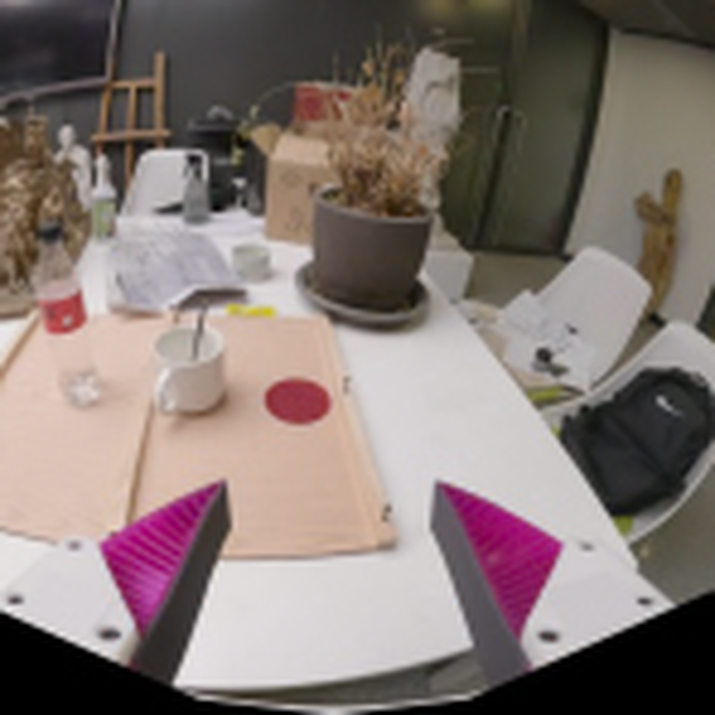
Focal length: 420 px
The potted plant near (374,200) or the white table near (374,446): which one is farther away from the camera?
(A) the potted plant (B) the white table
=> (A) the potted plant
The surface at (586,84) or the surface at (21,190): which one is farther away from the camera?
(A) the surface at (586,84) (B) the surface at (21,190)
=> (A) the surface at (586,84)
The surface at (157,640) or the surface at (596,297): which one is farther away from the camera?
(A) the surface at (157,640) (B) the surface at (596,297)
=> (B) the surface at (596,297)
The surface at (519,142) or the surface at (316,606): which one is farther away from the camera?
(A) the surface at (519,142) (B) the surface at (316,606)
=> (A) the surface at (519,142)
Next, the distance between the white table near (374,446) and the potted plant near (374,200).
(A) 150mm (B) 426mm (C) 253mm
=> (B) 426mm
distance camera the surface at (475,99)
(A) 5207mm (B) 10402mm (C) 2607mm
=> (C) 2607mm
How far is the surface at (586,84) from the surface at (596,297)?
(A) 1473mm (B) 2937mm
=> (B) 2937mm
